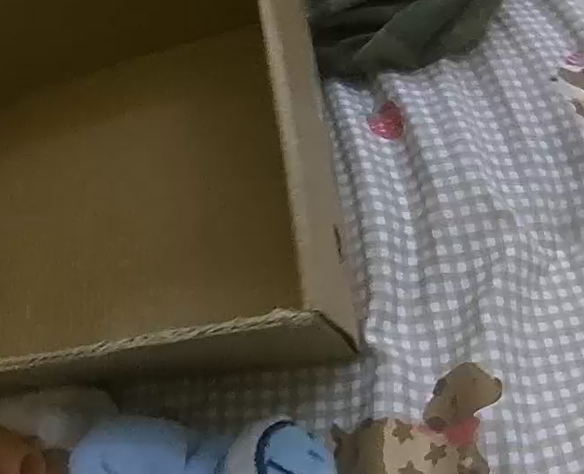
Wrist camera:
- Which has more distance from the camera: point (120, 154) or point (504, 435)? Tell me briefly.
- Comparing point (504, 435) with point (120, 154), the object at greater depth is point (120, 154).
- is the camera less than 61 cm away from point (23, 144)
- Yes.
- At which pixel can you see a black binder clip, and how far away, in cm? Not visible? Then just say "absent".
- absent
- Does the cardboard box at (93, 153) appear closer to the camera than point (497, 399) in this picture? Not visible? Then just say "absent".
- No.
